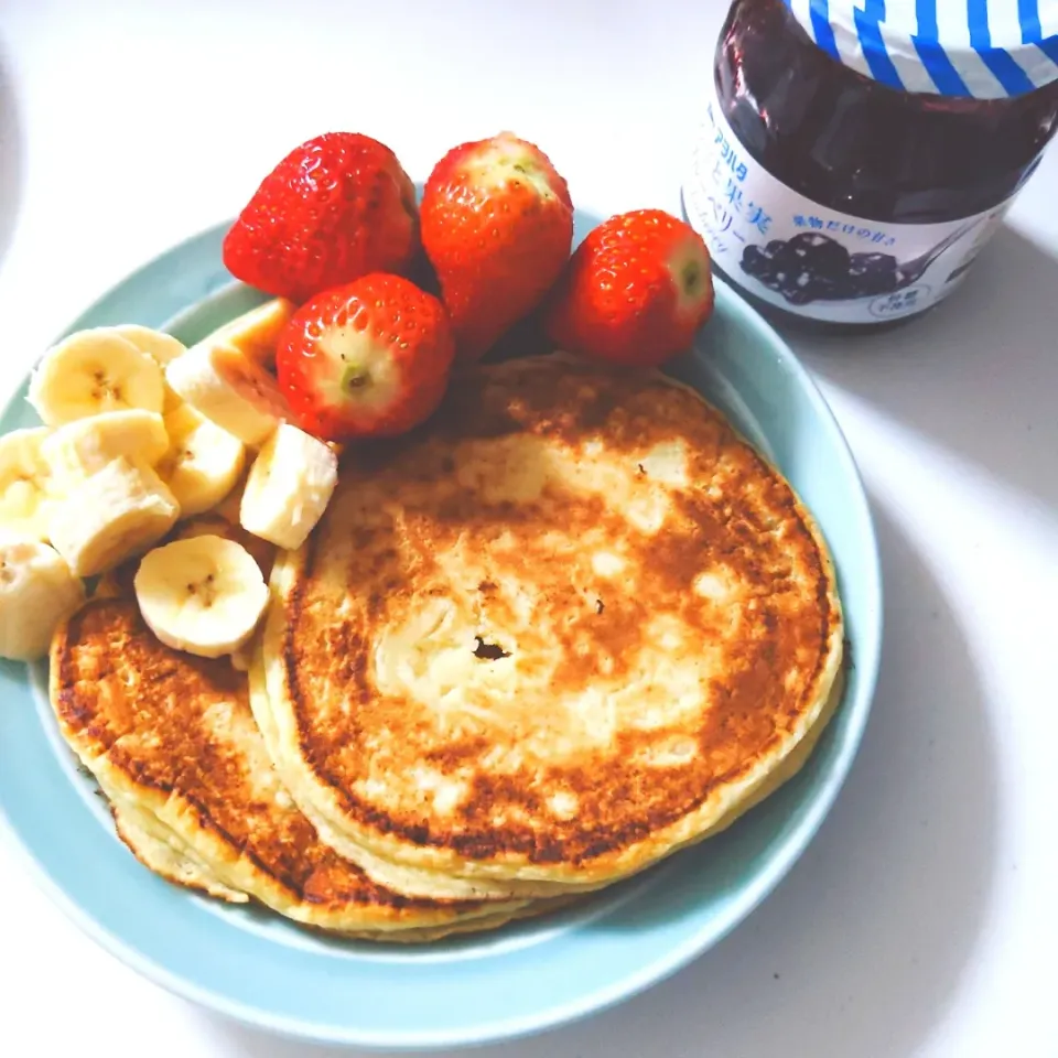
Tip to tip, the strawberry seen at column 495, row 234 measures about 1.9 in.
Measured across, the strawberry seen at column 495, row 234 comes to 1.3 in.
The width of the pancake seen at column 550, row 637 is 4.8 in.
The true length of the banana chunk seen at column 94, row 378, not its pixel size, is 1.1 in.
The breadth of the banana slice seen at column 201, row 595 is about 1.1 in.
